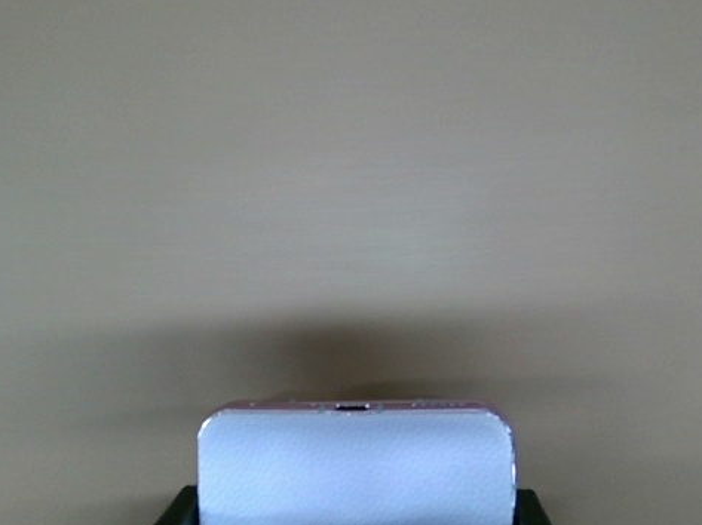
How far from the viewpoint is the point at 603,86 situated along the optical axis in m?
0.18

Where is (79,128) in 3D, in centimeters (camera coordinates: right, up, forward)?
(-8.1, 4.0, 18.0)

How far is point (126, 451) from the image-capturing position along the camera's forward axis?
0.578ft

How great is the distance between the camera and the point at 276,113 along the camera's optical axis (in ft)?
0.59

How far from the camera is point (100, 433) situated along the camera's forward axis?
0.579 feet

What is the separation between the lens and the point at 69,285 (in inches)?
7.02

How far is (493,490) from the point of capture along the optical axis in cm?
12.1

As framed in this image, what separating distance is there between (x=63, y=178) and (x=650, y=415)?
7.68 inches

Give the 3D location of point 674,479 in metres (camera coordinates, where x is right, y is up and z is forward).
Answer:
(0.103, -0.069, 0.171)

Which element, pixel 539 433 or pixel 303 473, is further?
pixel 539 433

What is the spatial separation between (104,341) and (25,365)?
0.02 m

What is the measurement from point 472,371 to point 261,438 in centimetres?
7.5

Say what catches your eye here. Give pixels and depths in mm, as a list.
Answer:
- pale lilac-white Huawei phone (355, 513): 123 mm

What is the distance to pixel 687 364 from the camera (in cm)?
17.3

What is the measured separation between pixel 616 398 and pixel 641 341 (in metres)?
0.02

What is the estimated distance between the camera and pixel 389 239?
177 millimetres

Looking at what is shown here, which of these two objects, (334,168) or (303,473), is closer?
(303,473)
